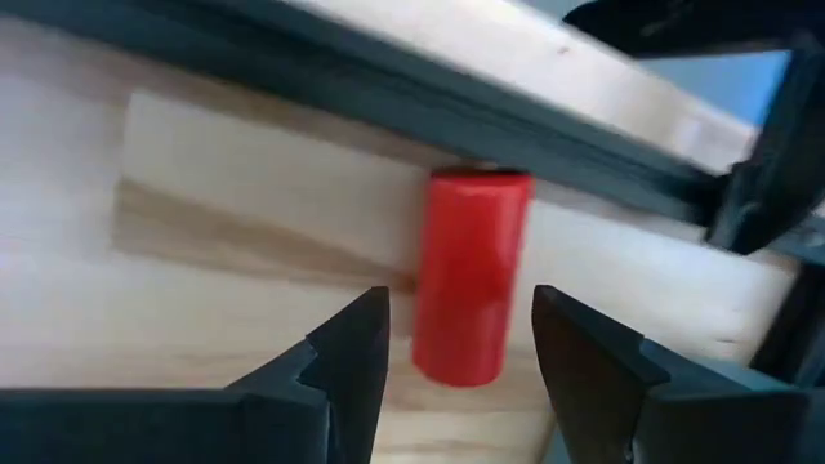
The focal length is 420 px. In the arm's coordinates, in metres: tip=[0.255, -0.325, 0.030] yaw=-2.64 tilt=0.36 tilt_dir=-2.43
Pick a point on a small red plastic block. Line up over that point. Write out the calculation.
Small red plastic block: at (471, 276)
Where the gripper would land: (443, 292)
Offset right in the image ≈ 0.007 m
Offset up in the image ≈ 0.005 m
Image right, in the arm's axes = (cos(yaw), sin(yaw)) = (cos(-2.64), sin(-2.64)) = (-0.877, -0.481)
Image up, in the arm's axes = (-sin(yaw), cos(yaw)) = (0.481, -0.877)
Move = offset right * image right + offset up * image up = 0.007 * (-0.877, -0.481) + 0.005 * (0.481, -0.877) = (-0.004, -0.008) m
Goal = tip + move = (0.255, -0.325) + (-0.004, -0.008) = (0.251, -0.333) m
Length of the move = sqrt((-0.004)^2 + (-0.008)^2) = 0.009 m
Lined up before moving (within 0.02 m)? 0.009 < 0.02, so yes
